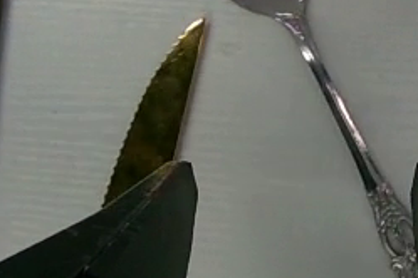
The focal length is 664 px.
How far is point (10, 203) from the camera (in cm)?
20.4
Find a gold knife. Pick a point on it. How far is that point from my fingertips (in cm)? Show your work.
Where the fingertips would meet: at (299, 178), depth ≈ 14.9 cm
Gold knife: at (158, 106), depth ≈ 20.1 cm
Forward = object depth - fingertip depth = 20.1 - 14.9 = 5.2 cm
Right of the fingertips ≈ -4.3 cm
Down from the fingertips ≈ -1.5 cm
Distance = √(forward² + right² + down²) = √(5.2² + (-4.3)² + (-1.5)²) = 6.9 cm
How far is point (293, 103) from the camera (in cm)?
20.2
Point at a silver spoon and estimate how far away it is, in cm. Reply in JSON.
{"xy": [289, 5], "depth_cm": 19.9}
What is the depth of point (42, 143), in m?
0.20
